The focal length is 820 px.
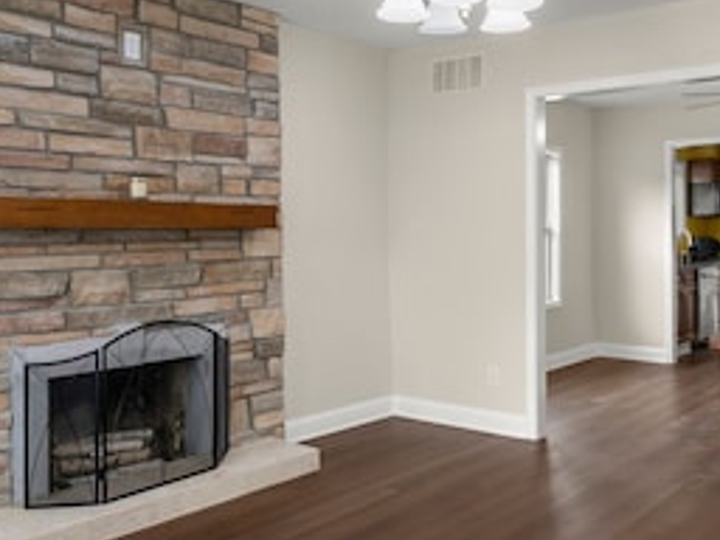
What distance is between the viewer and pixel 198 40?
176 inches

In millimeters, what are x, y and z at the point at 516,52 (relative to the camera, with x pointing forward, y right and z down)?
(5114, 1014, -1399)

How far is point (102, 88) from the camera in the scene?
4.06 m

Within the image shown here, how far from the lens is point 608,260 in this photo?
807 cm

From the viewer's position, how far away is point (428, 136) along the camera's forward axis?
5.56 m

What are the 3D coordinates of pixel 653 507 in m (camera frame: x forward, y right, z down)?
(3.87, 1.43, 1.14)

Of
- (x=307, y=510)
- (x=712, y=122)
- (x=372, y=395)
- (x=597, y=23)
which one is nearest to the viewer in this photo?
(x=307, y=510)

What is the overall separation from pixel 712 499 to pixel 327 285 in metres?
2.67

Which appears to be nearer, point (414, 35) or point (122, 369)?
point (122, 369)

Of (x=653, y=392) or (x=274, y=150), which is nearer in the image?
(x=274, y=150)

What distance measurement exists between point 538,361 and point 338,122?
2.06 meters

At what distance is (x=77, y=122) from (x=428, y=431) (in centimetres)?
290

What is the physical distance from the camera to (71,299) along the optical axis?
396 cm

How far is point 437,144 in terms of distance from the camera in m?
5.51

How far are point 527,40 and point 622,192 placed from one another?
340 centimetres

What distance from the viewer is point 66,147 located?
155 inches

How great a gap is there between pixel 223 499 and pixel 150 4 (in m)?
2.52

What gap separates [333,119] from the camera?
5457mm

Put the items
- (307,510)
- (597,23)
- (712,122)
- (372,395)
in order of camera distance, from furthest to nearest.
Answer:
(712,122) → (372,395) → (597,23) → (307,510)

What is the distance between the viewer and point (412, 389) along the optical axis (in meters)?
5.80

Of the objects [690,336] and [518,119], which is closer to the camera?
[518,119]

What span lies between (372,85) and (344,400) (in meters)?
2.19

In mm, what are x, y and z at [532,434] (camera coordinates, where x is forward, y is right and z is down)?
(5159, 1119, 1044)
